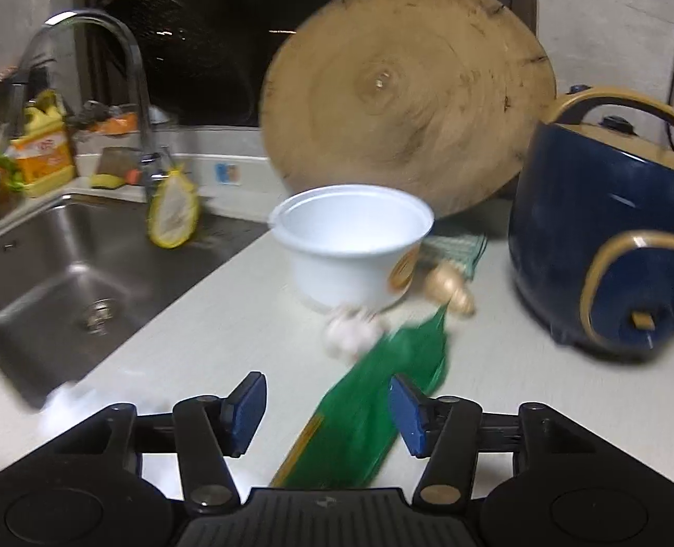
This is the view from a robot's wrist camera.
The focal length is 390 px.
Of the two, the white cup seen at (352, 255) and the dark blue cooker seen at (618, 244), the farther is the white cup.
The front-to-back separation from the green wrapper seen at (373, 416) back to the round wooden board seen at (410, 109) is 18.0 cm.
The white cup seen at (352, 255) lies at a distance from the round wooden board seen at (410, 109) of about 22.6 cm.
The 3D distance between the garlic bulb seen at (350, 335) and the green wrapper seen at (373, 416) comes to 7.0 cm.
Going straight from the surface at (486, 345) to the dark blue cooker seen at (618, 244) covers 14.4 cm.
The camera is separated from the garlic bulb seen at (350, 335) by 28.9 cm.
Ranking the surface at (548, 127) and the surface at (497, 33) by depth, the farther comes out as the surface at (497, 33).
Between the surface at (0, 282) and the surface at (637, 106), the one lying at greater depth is the surface at (0, 282).
